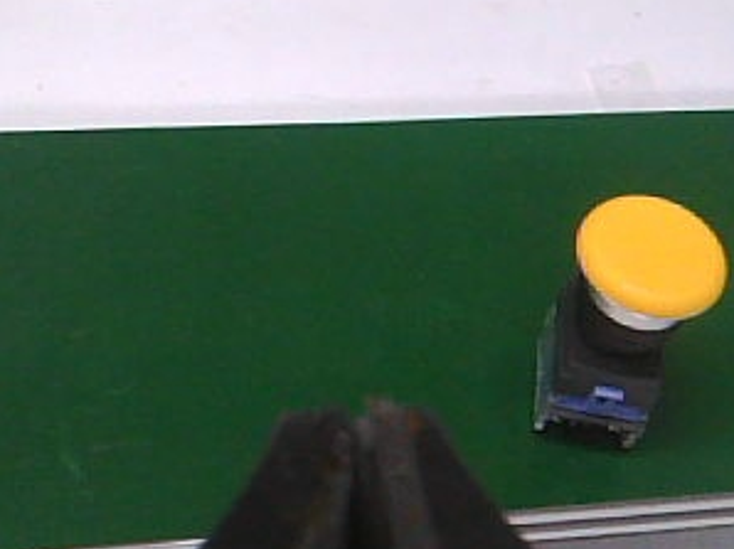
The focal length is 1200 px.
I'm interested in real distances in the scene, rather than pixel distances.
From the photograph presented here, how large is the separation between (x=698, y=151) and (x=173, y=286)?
0.629ft

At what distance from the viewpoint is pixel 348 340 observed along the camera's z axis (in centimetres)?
36.8

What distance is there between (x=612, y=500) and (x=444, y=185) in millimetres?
119

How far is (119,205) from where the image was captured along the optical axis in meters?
0.39

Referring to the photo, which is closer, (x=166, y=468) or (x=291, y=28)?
(x=166, y=468)

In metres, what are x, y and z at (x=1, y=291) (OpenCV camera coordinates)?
(-0.110, 0.005, 0.363)

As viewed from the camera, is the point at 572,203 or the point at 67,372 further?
the point at 572,203

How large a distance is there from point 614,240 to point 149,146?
0.17 metres

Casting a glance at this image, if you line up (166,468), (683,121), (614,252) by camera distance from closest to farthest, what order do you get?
(614,252) → (166,468) → (683,121)

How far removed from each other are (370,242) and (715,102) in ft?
0.75

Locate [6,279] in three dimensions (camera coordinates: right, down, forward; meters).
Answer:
(-0.109, 0.001, 0.366)

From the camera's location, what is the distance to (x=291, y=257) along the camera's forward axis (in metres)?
0.38

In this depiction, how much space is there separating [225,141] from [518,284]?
0.359ft

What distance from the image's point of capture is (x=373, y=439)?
10.9cm

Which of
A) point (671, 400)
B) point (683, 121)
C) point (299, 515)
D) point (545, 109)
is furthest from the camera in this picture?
point (545, 109)

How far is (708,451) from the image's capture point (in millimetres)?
360

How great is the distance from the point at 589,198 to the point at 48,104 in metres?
0.23

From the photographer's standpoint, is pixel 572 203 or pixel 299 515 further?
pixel 572 203

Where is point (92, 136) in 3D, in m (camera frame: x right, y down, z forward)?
(-0.092, -0.046, 0.401)

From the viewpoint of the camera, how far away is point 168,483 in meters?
0.34

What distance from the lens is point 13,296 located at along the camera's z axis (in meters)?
0.36

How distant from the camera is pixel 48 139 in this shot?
0.40m

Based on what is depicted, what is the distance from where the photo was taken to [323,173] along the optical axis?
404 millimetres
